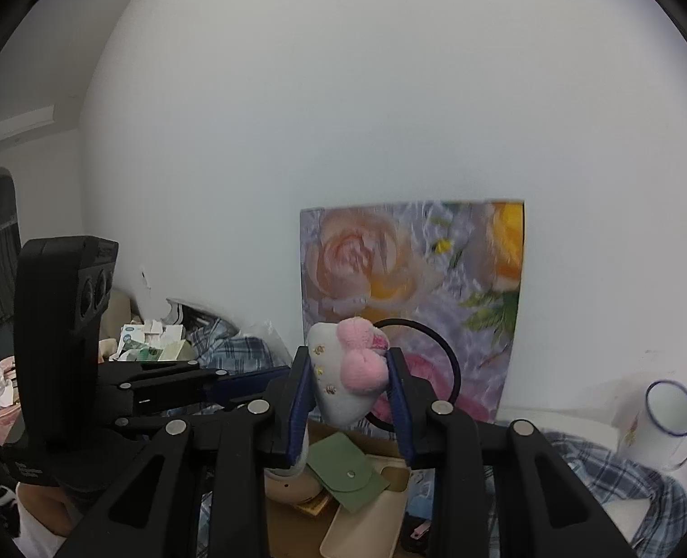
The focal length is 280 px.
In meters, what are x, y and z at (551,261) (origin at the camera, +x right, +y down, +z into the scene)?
(0.238, -0.021, 0.252)

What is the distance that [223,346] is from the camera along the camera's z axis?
450 millimetres

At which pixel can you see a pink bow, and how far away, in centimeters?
(349,374), 9.8 centimeters

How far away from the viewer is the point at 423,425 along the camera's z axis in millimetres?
72

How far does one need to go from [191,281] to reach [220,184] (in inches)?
11.64

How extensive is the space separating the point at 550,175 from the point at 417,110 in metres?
0.17

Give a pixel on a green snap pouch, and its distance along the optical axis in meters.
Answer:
(347, 476), 0.249 meters

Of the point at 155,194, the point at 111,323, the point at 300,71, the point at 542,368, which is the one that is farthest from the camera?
the point at 111,323

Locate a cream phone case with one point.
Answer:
(370,524)

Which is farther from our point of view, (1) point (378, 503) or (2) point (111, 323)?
(2) point (111, 323)

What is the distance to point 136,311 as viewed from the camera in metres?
1.08

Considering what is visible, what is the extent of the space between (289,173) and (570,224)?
387 mm

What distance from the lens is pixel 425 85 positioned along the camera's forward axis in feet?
0.86

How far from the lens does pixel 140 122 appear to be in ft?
2.02

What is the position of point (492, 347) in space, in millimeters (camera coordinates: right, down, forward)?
(158, 72, 260)

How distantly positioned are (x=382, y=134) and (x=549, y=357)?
0.36 meters

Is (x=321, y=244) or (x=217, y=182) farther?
(x=217, y=182)

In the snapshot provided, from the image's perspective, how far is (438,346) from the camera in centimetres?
29.8

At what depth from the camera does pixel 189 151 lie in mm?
512

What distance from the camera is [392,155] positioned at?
0.31m
